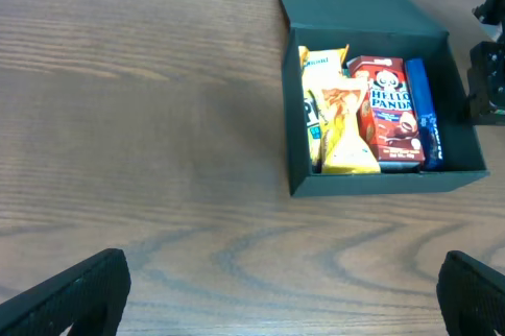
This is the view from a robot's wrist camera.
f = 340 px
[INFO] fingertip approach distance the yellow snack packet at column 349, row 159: 0.25 metres.
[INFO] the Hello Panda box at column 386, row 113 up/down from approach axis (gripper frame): 0.07 metres down.
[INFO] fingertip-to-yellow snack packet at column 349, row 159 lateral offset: 0.07 metres right.
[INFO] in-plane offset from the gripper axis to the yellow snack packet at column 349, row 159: 0.07 metres right; 0.10 metres down.
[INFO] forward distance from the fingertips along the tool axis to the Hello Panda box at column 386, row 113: 0.31 metres.
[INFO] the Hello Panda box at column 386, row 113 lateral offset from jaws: 0.12 metres right.
